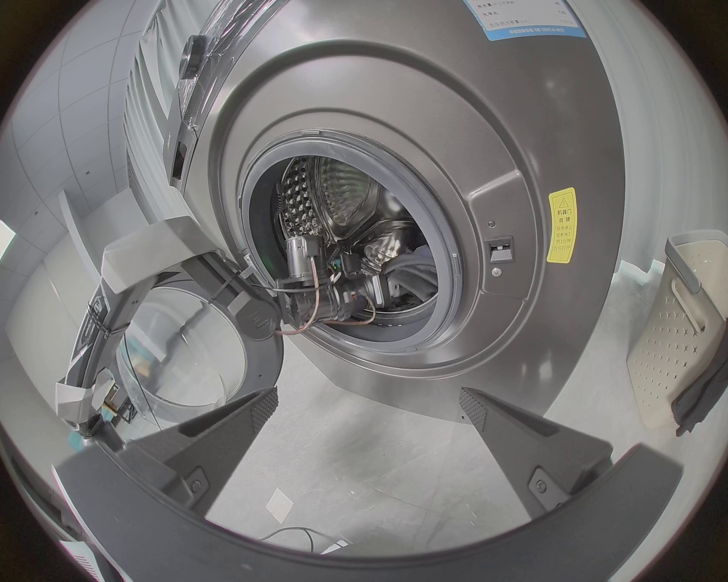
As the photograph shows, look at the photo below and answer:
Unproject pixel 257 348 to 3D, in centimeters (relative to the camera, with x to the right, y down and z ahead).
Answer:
(-22.4, 12.4, 37.3)

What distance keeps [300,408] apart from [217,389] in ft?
1.198

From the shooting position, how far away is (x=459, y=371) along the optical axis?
255 mm

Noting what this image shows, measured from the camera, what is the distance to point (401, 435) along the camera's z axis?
0.442 m

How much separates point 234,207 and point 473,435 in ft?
2.204

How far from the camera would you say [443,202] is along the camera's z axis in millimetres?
135

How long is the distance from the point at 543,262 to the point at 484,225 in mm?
55

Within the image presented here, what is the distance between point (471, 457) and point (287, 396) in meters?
0.680

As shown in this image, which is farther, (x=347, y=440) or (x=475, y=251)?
(x=347, y=440)

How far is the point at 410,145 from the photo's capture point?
118 millimetres

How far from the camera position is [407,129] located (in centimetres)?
11.0

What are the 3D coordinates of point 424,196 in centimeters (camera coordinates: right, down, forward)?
(4.4, -6.8, 13.2)

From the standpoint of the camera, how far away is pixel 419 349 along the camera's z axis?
265mm

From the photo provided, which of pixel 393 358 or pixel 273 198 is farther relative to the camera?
pixel 393 358

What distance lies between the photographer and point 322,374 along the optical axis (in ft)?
2.428

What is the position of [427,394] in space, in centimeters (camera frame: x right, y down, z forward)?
(12.7, 20.9, 35.3)

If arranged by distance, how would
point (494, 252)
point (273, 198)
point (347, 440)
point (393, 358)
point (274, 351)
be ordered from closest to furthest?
point (494, 252) < point (273, 198) < point (393, 358) < point (274, 351) < point (347, 440)

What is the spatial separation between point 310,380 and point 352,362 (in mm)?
437

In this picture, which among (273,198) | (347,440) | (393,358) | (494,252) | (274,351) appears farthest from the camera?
(347,440)

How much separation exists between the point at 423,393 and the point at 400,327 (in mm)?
161

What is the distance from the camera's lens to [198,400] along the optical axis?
1.134 feet

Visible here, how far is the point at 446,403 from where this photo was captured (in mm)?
346

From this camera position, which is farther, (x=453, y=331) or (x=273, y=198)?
(x=273, y=198)
